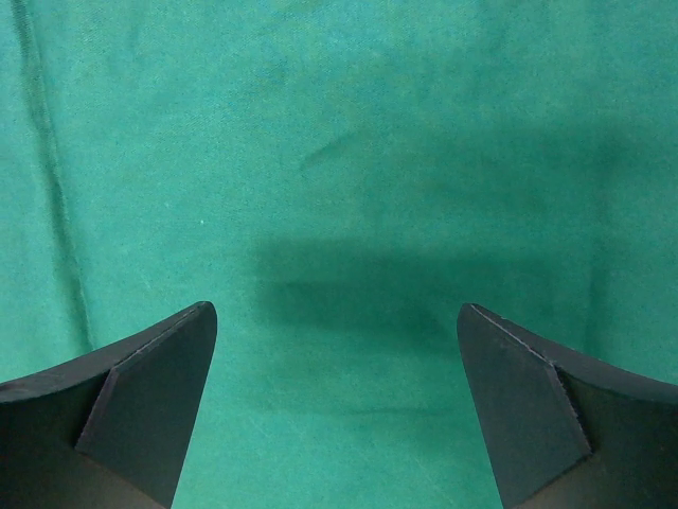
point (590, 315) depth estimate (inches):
6.2
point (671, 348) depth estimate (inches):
6.1
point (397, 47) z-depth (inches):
5.8
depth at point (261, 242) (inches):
6.9
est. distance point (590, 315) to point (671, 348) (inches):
1.2
